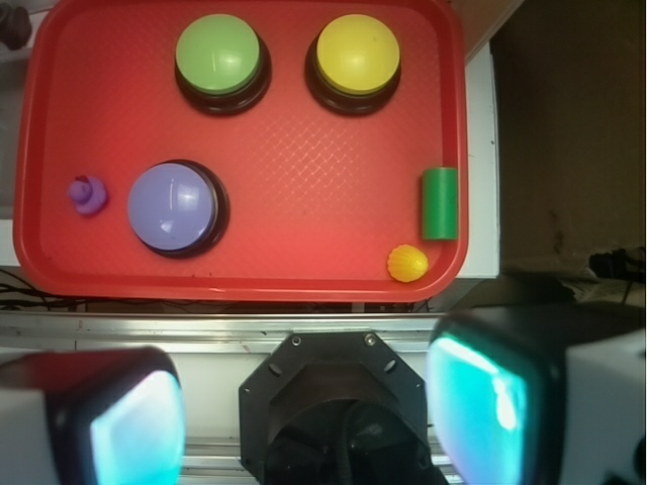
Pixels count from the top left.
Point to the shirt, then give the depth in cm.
Not visible
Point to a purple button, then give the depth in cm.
(173, 206), 27 cm
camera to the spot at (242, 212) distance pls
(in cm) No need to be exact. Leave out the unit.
30
